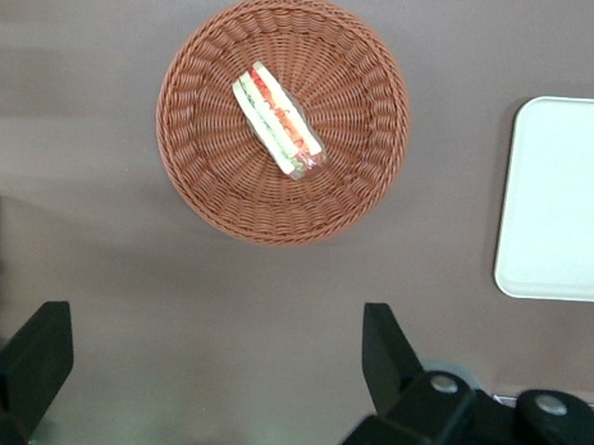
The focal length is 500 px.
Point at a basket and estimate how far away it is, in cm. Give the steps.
Location: (327, 58)
Endpoints: (156, 120), (407, 120)
Apparent size = 407 - 156 = 251 px
Real size: about 29.1 cm
Distance from the camera = focal length * real size / apparent size = 500 * 29.1 / 251 = 58.0 cm
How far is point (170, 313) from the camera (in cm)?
67.8
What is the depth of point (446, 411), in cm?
9.5
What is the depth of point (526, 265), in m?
0.655
